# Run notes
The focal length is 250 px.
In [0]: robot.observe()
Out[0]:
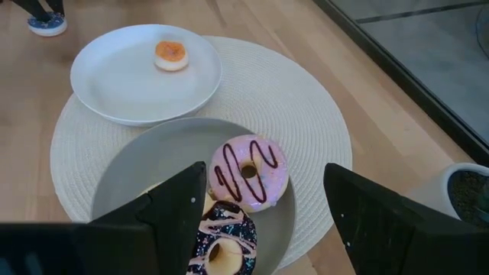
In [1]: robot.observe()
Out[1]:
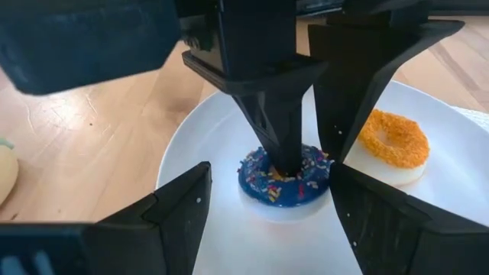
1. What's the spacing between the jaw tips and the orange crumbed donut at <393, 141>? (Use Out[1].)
About 83 millimeters
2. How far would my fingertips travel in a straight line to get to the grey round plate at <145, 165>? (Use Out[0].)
About 194 millimeters
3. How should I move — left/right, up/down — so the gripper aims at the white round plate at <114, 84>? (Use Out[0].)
186 millimeters to the left, 5 millimeters up
